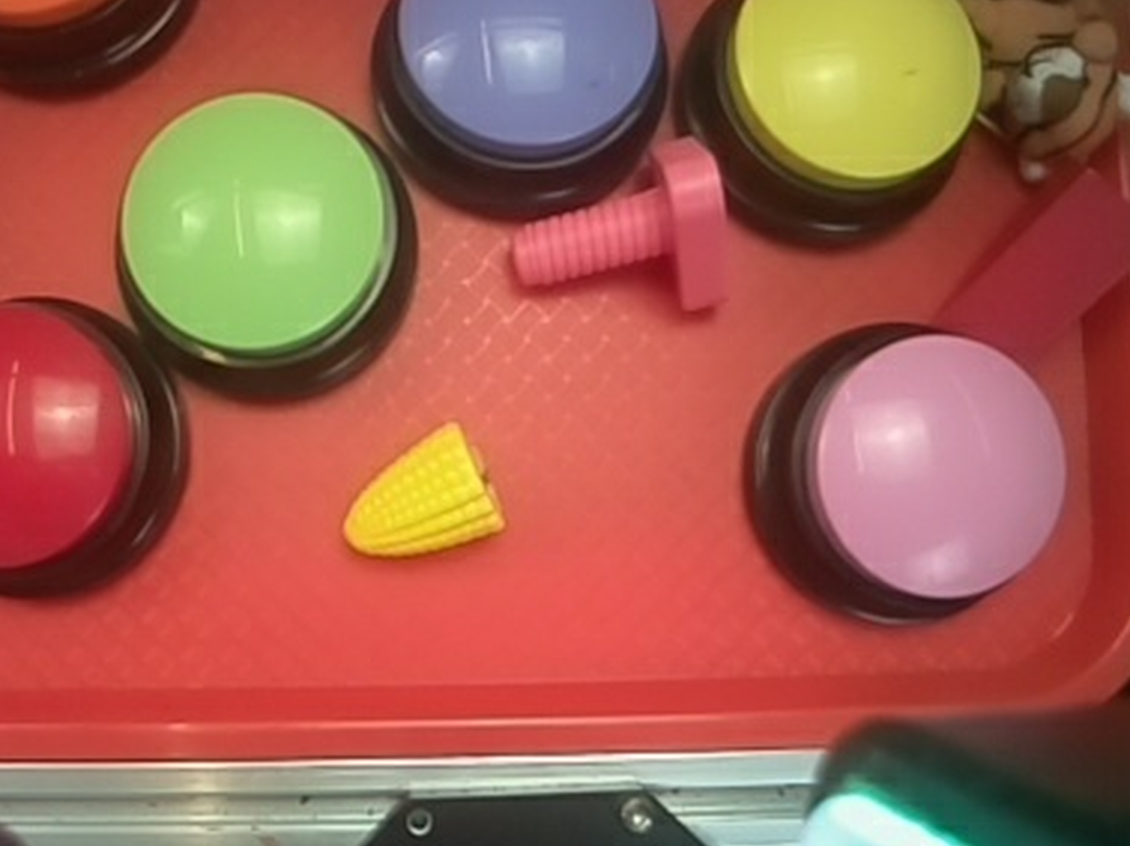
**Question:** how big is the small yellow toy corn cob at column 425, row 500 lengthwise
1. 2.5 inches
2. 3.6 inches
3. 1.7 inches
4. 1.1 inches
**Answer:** 3. 1.7 inches

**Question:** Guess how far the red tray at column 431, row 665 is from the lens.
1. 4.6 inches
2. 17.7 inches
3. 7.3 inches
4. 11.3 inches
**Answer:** 4. 11.3 inches

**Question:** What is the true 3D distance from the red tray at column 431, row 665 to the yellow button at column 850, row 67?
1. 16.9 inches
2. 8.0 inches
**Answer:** 2. 8.0 inches

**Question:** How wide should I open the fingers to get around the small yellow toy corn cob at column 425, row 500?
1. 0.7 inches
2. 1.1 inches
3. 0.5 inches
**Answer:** 2. 1.1 inches

